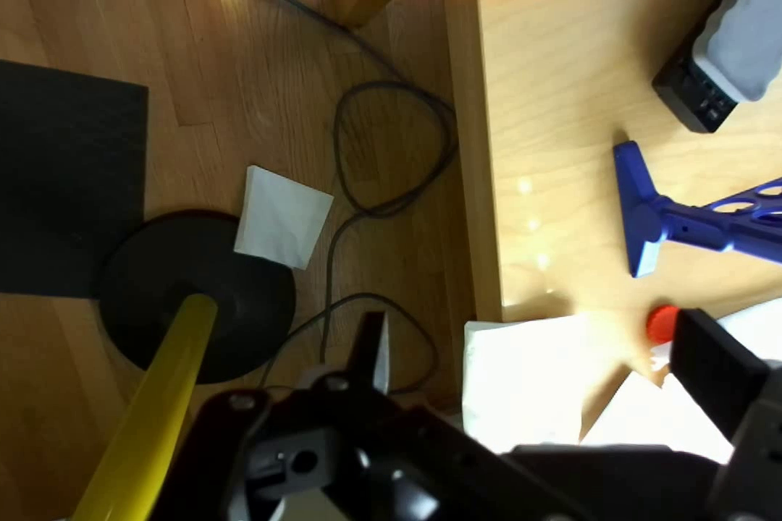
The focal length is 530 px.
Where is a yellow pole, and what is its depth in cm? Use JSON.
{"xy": [125, 483], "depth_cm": 49.3}
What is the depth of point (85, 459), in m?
1.014
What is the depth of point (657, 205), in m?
0.337
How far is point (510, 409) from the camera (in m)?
0.393
